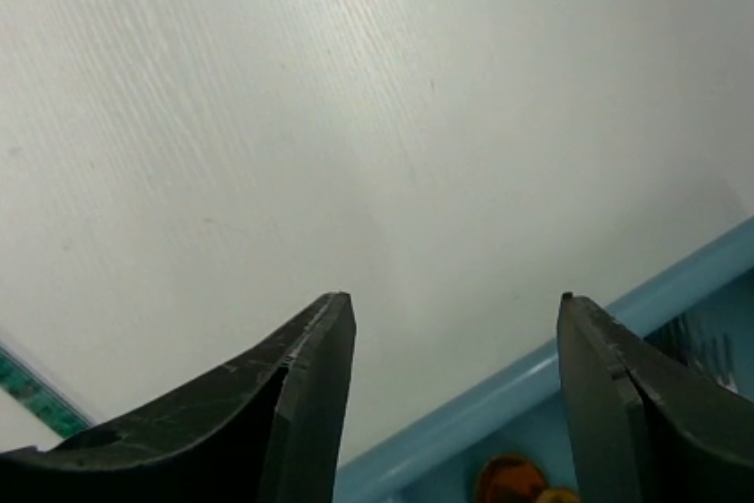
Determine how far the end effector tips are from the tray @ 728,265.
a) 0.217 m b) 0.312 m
a)
